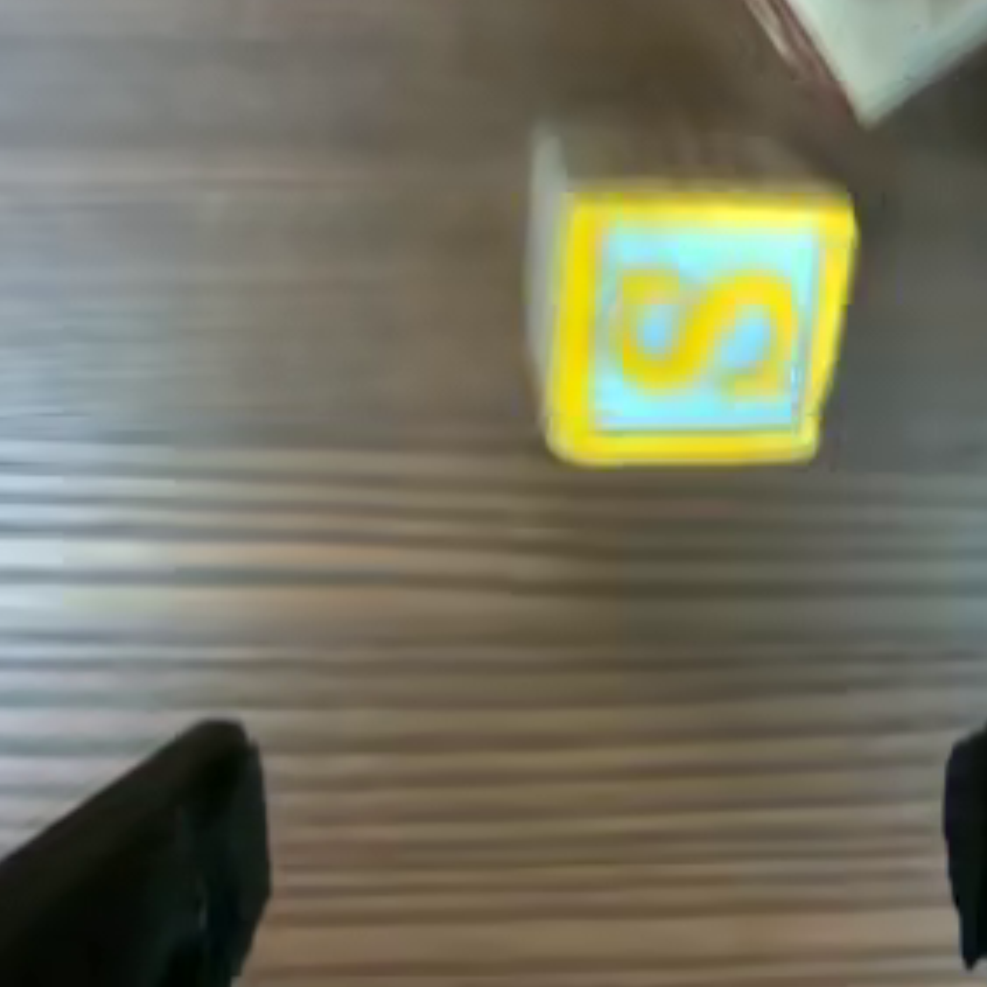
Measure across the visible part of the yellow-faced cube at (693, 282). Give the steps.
Real size ≈ 4.0 cm
Endpoints: (693, 131), (693, 463)
Size in pixels = 463 − 131 = 332 px
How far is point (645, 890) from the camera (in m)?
0.205
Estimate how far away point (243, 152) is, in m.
0.136
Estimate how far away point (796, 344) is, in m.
0.122
